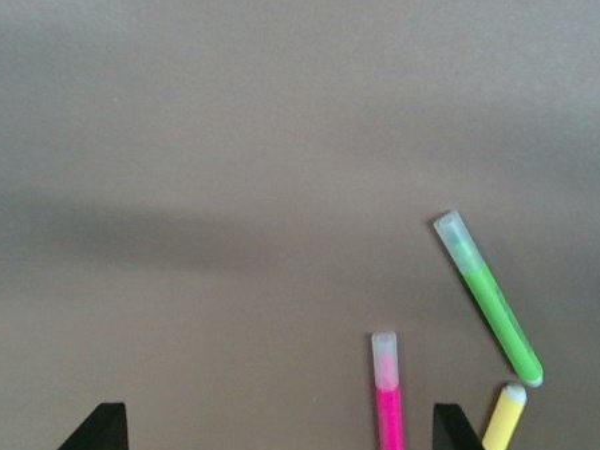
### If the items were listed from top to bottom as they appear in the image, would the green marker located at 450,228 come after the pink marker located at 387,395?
No

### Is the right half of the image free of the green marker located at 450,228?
No

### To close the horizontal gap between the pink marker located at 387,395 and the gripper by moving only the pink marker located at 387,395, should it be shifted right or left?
Left

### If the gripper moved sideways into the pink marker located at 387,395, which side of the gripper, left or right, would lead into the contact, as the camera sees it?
Right

